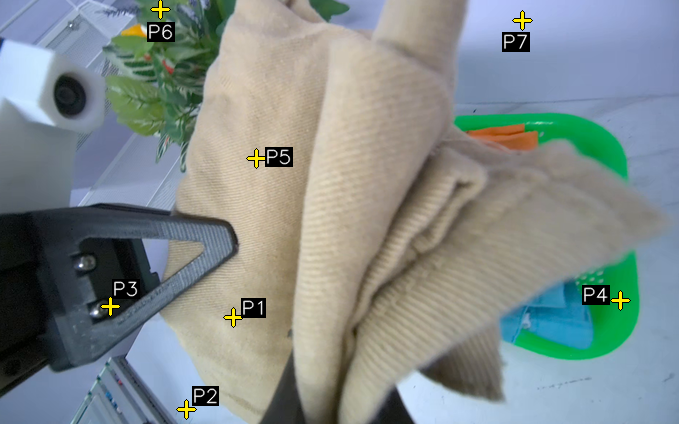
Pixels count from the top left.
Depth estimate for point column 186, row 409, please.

45.7cm

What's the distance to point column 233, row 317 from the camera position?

12.7cm

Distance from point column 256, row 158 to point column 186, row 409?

56.3cm

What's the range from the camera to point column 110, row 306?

12.4cm

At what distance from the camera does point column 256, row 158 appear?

11.4cm

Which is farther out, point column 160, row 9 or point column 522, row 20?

point column 522, row 20

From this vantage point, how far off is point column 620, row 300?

23.0cm

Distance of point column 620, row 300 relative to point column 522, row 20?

34.4cm

